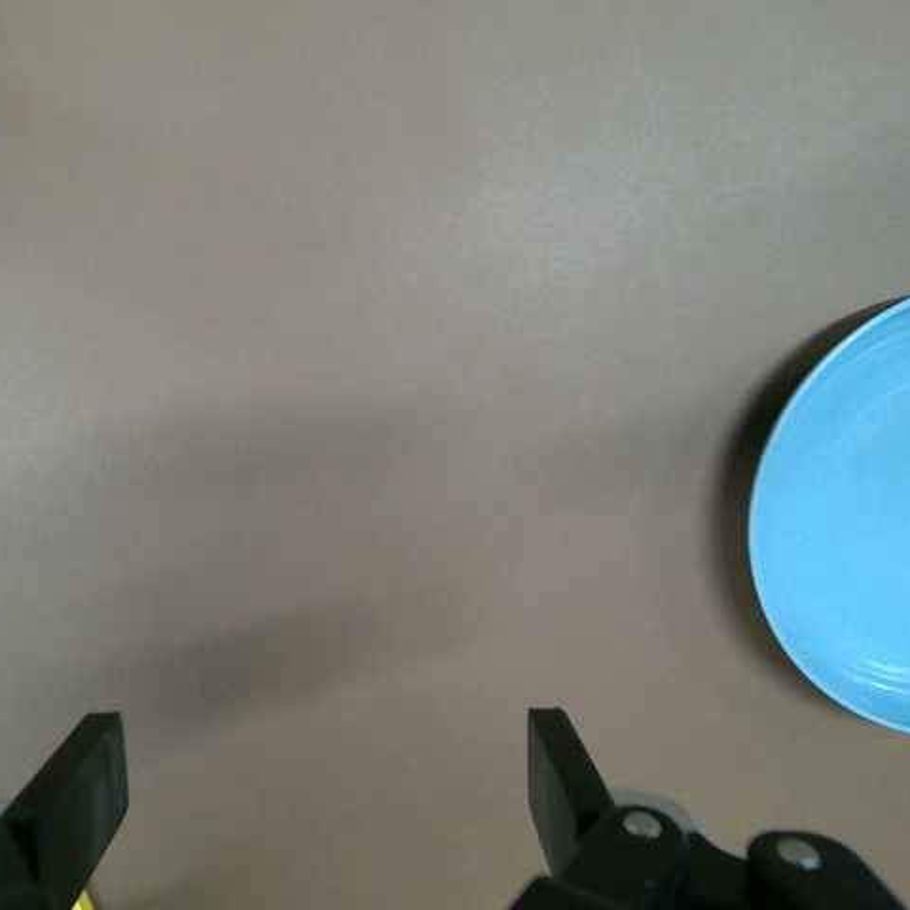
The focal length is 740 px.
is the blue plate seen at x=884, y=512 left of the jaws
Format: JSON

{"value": false}

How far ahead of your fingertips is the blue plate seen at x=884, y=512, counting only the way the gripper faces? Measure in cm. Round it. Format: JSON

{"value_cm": 16}

